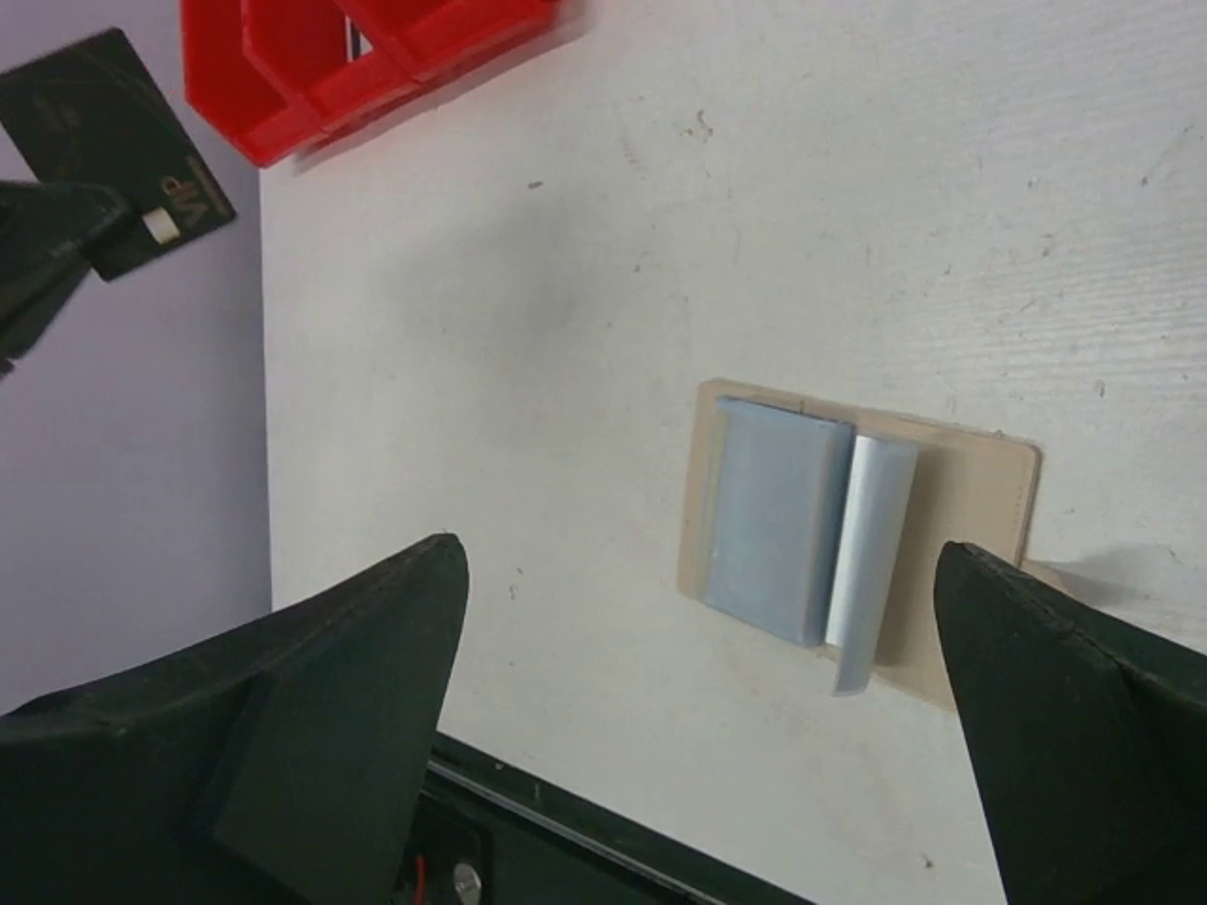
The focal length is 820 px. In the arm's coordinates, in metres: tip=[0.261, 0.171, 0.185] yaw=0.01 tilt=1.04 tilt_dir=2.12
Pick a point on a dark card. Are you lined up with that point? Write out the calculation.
Dark card: pixel (78, 104)
Where the gripper would land, going straight down: (1046, 486)
Gap right in the image ≈ -0.287 m
Gap up in the image ≈ 0.143 m
Image right, in the arm's axes = (cos(yaw), sin(yaw)) = (cos(0.01), sin(0.01)) = (1.000, 0.010)
Image up, in the arm's axes = (-sin(yaw), cos(yaw)) = (-0.010, 1.000)
Move = gap right × image right + gap up × image up = -0.287 × (1.000, 0.010) + 0.143 × (-0.010, 1.000) = (-0.288, 0.140) m
Goal = tip + move = (0.261, 0.171) + (-0.288, 0.140) = (-0.027, 0.311) m
Distance to move = √((-0.288)² + 0.140²) = 0.320 m
Lined up (within 0.02 m)? 0.320 ≥ 0.02, so no
